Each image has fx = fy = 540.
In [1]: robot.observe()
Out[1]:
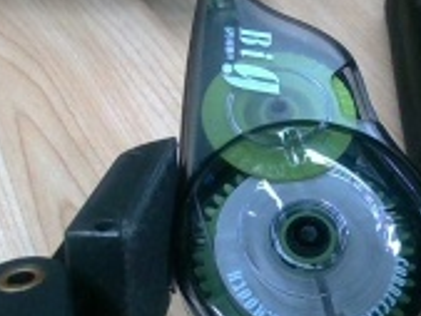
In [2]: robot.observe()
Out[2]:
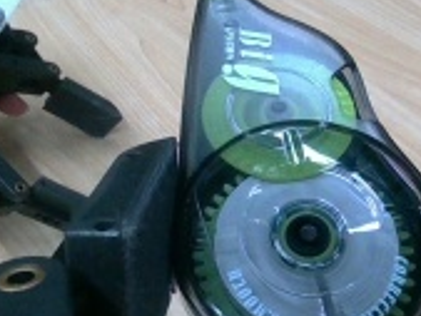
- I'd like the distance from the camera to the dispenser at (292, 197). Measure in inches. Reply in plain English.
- Roughly 3.5in from the viewpoint.
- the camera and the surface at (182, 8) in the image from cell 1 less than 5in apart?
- No
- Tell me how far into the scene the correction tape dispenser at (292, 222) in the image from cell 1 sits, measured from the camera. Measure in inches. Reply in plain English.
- The depth is 3.5in.
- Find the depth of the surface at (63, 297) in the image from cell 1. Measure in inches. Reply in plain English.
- The surface at (63, 297) in the image from cell 1 sits about 2.5in away.
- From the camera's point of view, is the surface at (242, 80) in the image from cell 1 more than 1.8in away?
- Yes
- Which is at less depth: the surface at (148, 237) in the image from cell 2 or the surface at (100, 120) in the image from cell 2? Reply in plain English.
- The surface at (148, 237) in the image from cell 2 is the nearer one.
